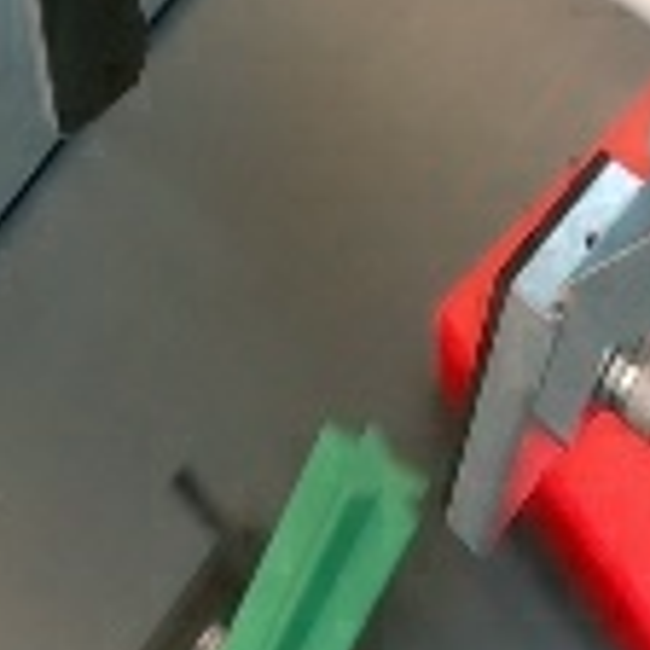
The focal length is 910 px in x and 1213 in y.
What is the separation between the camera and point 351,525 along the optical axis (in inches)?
10.07

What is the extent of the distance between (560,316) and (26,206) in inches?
14.26

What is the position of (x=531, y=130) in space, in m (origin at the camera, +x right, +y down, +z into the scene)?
(0.087, -0.062, 0.406)

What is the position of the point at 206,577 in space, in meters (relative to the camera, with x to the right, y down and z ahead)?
(-0.048, 0.077, 0.361)

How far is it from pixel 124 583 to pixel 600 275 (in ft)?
0.972

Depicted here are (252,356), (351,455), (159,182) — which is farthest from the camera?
(159,182)

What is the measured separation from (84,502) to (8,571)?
0.134ft

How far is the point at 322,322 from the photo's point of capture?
394 millimetres

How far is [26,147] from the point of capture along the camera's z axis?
428mm

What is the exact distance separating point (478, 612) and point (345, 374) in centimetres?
9.1

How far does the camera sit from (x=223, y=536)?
1.012 ft

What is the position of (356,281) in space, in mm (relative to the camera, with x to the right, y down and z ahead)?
(13, -13, 397)

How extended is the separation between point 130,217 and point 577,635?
23.7cm

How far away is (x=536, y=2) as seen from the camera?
42.3 centimetres

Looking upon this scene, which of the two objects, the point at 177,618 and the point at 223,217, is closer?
the point at 177,618

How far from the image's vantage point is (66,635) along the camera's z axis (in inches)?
14.52

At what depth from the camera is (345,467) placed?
25.8 cm

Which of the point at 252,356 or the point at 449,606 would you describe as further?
the point at 252,356

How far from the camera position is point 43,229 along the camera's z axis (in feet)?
1.403

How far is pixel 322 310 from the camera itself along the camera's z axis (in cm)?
39.6

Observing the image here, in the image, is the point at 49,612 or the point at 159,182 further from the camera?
the point at 159,182

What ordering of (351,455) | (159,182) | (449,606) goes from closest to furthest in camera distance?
(351,455)
(449,606)
(159,182)

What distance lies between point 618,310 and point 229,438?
28.3cm
